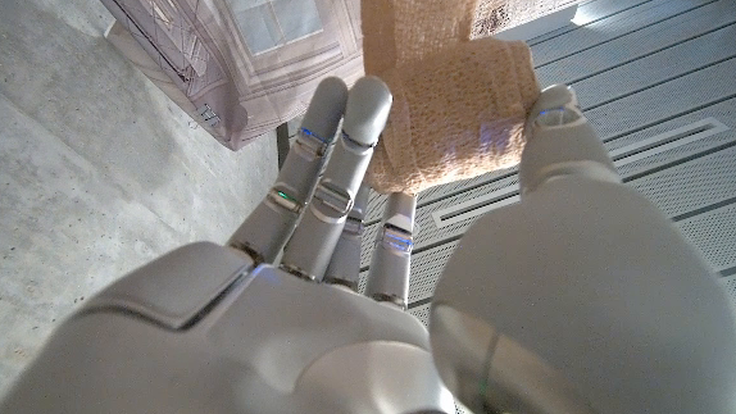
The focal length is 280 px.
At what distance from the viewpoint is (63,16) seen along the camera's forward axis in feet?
1.819

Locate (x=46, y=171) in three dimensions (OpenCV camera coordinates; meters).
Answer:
(-0.508, -0.052, 0.434)

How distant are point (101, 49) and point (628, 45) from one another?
2338 millimetres

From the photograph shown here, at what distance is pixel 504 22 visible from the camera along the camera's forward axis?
70.0cm

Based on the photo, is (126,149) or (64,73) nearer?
(64,73)

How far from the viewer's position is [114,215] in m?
0.526

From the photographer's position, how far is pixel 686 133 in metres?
1.288

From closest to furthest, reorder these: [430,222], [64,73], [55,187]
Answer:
[55,187] < [64,73] < [430,222]

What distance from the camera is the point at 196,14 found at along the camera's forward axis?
0.583m

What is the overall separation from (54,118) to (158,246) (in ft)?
0.879

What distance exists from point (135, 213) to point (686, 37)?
2.523 m

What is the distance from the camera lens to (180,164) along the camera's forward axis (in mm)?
772

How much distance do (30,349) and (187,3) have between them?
1.933ft

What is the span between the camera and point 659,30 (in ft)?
5.489

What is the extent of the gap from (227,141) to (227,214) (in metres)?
0.254

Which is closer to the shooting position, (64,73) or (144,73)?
(64,73)

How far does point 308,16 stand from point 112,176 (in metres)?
0.486

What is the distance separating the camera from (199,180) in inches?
33.11

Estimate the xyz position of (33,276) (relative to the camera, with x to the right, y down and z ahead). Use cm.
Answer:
(-46.2, 8.9, 37.3)

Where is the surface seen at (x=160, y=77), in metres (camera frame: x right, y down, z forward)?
(-0.486, -0.279, 0.661)

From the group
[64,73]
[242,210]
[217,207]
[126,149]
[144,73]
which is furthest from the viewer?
[242,210]

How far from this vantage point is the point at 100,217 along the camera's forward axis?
0.496 m

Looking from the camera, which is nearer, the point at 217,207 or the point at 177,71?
the point at 177,71
